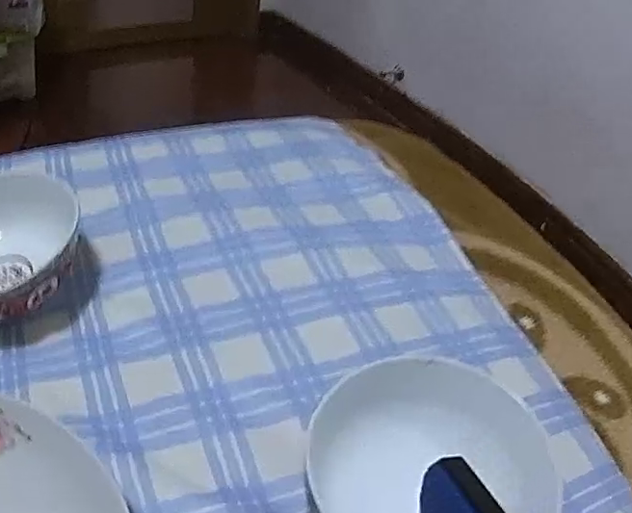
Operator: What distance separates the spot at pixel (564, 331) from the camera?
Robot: 39.3 centimeters
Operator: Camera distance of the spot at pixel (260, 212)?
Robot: 42.2 centimeters
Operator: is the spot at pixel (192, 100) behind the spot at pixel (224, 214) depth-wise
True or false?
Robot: true
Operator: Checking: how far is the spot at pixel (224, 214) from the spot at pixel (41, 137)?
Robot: 120.2 centimeters
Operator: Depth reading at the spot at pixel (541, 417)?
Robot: 31.7 centimeters
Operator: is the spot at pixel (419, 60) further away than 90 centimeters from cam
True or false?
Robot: true
